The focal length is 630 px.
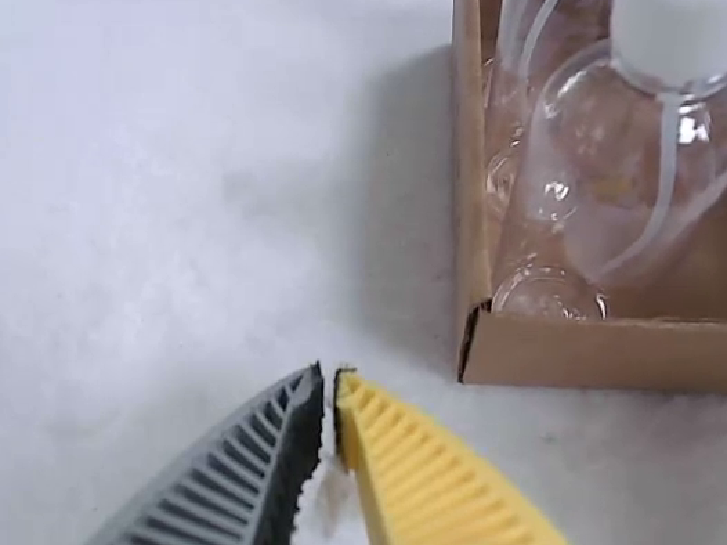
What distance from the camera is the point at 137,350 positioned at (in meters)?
0.17

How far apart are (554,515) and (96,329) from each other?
13.2cm

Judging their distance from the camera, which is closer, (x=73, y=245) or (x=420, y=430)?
(x=420, y=430)

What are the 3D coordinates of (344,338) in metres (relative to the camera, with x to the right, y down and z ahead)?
(-0.005, 0.019, 0.176)

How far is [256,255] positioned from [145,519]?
0.343ft

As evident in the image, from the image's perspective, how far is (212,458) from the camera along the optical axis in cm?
10.5

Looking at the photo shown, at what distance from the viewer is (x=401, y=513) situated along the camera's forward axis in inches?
3.76

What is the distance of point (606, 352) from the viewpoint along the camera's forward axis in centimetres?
14.4

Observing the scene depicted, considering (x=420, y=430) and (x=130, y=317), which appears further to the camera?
(x=130, y=317)

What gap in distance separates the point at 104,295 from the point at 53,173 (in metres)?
0.05

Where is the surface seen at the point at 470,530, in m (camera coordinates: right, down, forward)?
(0.015, 0.037, 0.091)

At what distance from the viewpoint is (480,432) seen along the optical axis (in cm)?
16.6

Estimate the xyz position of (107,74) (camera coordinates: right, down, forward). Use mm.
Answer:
(-88, -68, 214)

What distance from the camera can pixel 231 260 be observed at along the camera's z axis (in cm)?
18.6

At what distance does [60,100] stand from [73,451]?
118 millimetres

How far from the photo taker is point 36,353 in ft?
0.56

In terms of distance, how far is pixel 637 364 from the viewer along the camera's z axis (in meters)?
0.15

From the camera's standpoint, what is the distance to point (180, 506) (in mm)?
92

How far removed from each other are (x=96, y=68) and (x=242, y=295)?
0.10 m

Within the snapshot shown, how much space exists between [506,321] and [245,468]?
6.1cm
